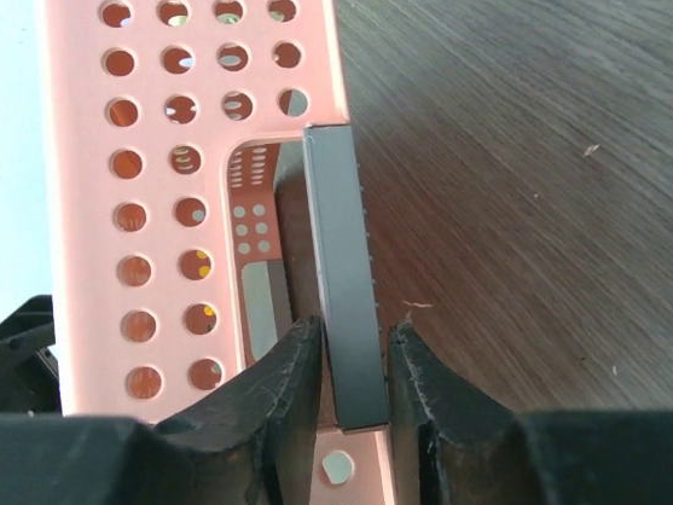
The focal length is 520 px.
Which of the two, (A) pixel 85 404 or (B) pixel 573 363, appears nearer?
(A) pixel 85 404

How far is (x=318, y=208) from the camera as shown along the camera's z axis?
0.134m

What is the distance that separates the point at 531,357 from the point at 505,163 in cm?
7.8

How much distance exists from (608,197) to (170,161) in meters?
0.137

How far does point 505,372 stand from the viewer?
0.217 metres

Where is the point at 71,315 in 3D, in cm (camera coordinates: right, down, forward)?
(-6.7, 1.6, 13.5)

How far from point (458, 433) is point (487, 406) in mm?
17

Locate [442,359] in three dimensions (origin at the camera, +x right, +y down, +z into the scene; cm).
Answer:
(5.3, 5.3, 25.4)

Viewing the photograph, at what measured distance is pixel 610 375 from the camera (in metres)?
0.172

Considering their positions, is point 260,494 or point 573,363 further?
point 573,363

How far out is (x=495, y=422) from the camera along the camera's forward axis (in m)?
0.075

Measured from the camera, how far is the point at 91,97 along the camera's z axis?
14.3 centimetres

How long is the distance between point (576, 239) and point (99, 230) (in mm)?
153

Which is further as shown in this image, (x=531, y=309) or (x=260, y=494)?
(x=531, y=309)

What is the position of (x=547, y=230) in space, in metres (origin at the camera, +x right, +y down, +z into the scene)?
(0.079, -0.008, 0.192)

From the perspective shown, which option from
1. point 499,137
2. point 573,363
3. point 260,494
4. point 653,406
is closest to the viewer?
point 260,494

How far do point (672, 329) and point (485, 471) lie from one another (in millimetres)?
141

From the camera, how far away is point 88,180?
5.53 inches

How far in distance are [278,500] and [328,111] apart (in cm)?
10.7

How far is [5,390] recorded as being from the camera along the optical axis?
0.359 meters

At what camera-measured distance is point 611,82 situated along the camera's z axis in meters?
0.165

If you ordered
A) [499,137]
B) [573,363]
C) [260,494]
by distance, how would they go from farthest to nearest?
[499,137] → [573,363] → [260,494]

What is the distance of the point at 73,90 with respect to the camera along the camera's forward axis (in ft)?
0.468
